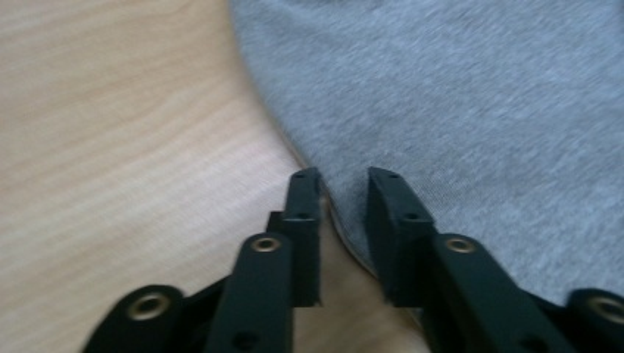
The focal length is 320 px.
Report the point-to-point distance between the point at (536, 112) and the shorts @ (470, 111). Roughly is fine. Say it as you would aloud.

Two centimetres

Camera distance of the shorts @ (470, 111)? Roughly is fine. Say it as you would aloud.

Eleven centimetres

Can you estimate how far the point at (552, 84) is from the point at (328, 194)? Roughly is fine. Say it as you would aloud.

Ten centimetres

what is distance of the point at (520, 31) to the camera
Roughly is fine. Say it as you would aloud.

Thirteen centimetres

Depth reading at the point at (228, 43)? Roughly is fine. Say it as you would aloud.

Fifteen centimetres

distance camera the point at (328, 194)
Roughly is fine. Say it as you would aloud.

Ten centimetres

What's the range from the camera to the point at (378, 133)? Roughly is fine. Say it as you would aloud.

Eleven centimetres

